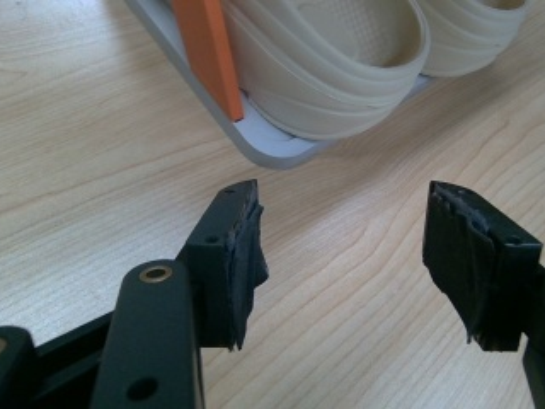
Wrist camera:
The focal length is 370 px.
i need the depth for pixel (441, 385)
About 16.8 centimeters.
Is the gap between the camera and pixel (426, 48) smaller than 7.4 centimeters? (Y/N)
N
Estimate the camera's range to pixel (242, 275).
Around 8.6 centimeters.
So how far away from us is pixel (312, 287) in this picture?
17.3 centimeters, roughly.
